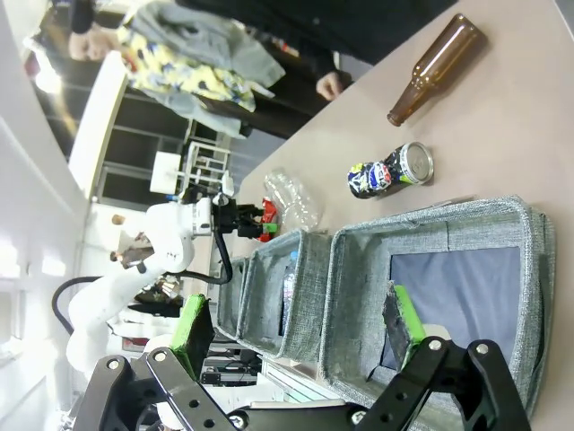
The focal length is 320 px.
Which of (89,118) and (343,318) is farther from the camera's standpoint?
(89,118)

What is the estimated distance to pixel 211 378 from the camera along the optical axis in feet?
6.514

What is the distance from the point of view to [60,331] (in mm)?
3436

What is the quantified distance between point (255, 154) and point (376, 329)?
3.759 m

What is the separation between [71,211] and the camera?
13.166ft

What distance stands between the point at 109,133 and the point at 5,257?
3.666m

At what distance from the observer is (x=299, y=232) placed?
55.4 centimetres

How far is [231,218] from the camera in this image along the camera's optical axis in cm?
83.3

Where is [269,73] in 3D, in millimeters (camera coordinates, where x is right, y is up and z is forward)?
(-66, 551, 1123)

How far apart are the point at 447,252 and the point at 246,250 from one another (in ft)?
2.635

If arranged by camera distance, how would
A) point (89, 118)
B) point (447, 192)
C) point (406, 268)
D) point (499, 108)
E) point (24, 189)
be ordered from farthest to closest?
point (89, 118), point (24, 189), point (406, 268), point (447, 192), point (499, 108)

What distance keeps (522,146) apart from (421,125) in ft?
0.574

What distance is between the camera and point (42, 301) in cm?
295.0

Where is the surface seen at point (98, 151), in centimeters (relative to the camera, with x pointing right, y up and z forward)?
(-322.7, 120.4, 483.0)

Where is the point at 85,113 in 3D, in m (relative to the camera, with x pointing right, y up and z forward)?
(-3.540, 1.899, 4.740)

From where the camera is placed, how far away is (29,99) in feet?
7.750

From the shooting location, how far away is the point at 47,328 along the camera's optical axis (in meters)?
3.012

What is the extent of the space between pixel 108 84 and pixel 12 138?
134.10 inches

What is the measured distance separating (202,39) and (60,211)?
375.8cm

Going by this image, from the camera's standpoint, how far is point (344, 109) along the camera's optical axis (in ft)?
2.098

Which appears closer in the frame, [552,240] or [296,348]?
[552,240]

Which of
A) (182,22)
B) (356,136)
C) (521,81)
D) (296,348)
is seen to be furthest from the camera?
(182,22)

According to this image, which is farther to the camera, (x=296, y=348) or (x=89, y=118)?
(x=89, y=118)
